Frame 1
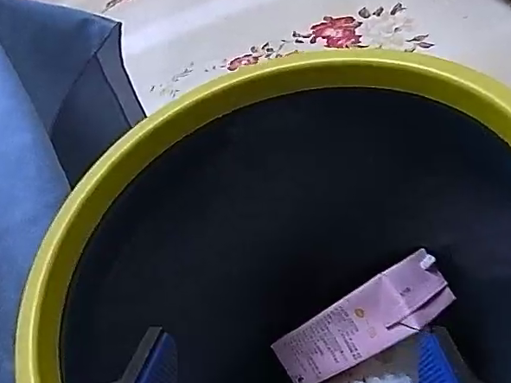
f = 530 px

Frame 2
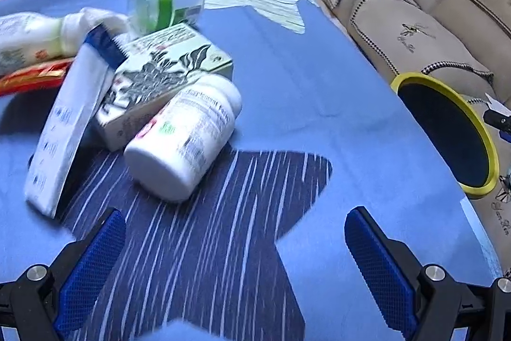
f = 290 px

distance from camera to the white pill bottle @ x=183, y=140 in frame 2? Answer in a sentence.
I'd estimate 16.1 cm.
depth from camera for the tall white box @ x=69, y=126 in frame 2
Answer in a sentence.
It's 15.4 cm away.
